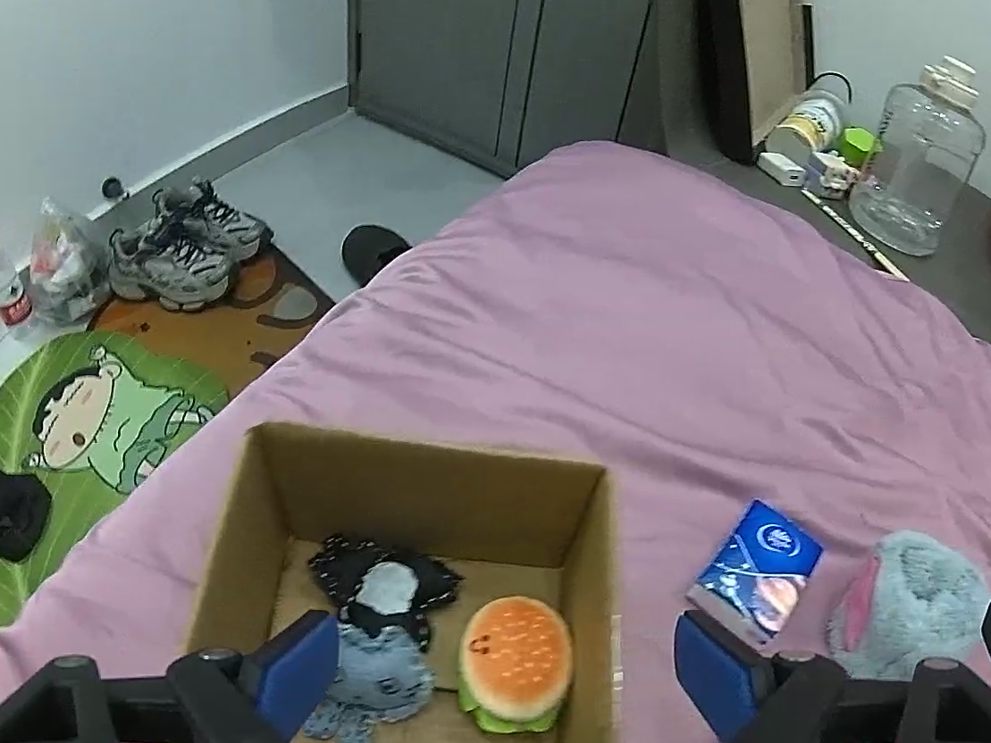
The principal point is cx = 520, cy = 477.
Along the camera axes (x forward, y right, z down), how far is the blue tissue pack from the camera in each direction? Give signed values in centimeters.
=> (32.8, 13.0, 5.7)
